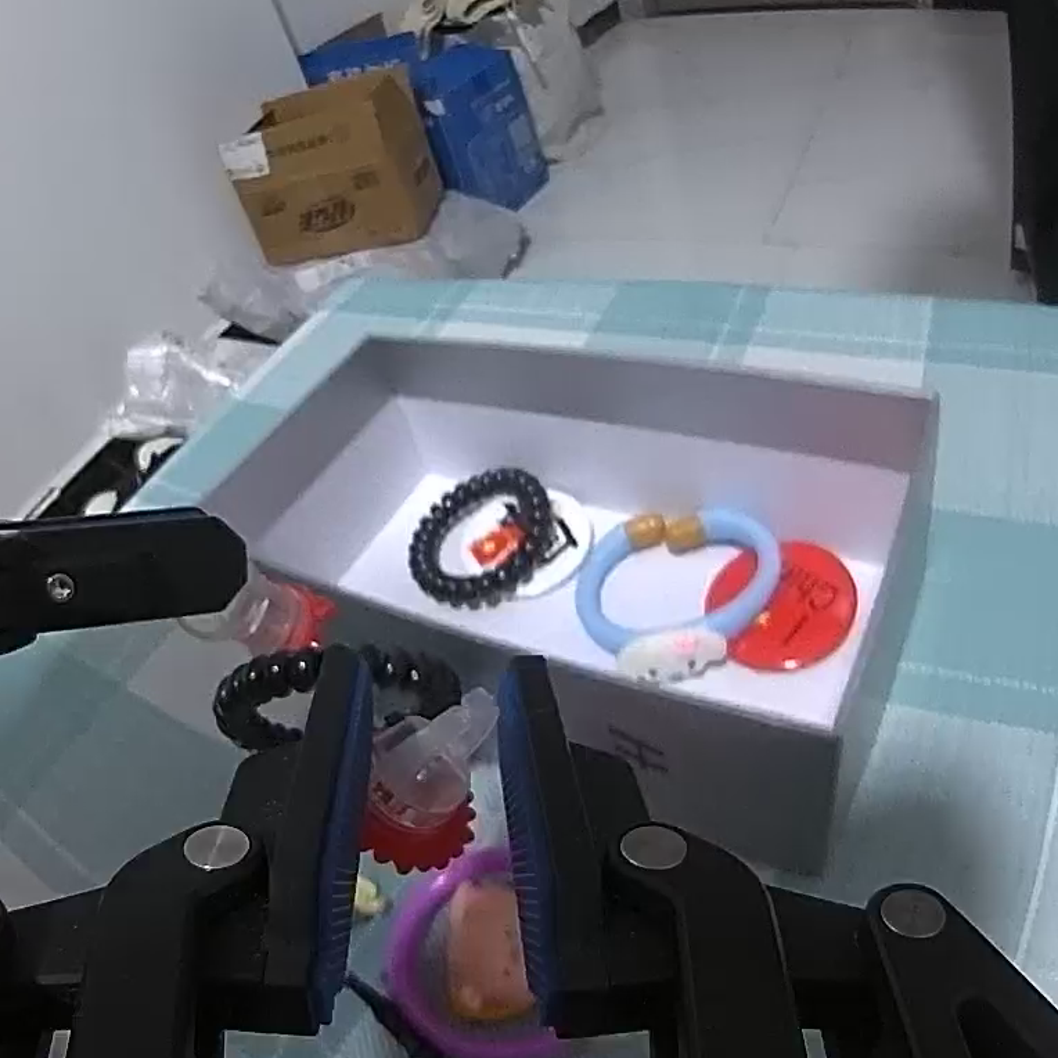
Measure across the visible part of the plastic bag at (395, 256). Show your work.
Real span ~ 48.8 cm
Edges: (213, 309), (519, 221)
Span in pixels = sqrt((519 - 213)**2 + (309 - 221)**2) = 318 px
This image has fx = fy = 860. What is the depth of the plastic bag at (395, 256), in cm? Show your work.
Depth = focal length * real span / span in pixels = 860 * 48.8 / 318 = 132.0 cm
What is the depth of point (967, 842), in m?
0.149
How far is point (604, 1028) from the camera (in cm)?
6.5
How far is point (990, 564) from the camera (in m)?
0.201
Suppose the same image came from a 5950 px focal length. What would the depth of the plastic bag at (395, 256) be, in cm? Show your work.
Depth = focal length * real span / span in pixels = 5950 * 48.8 / 318 = 913.1 cm
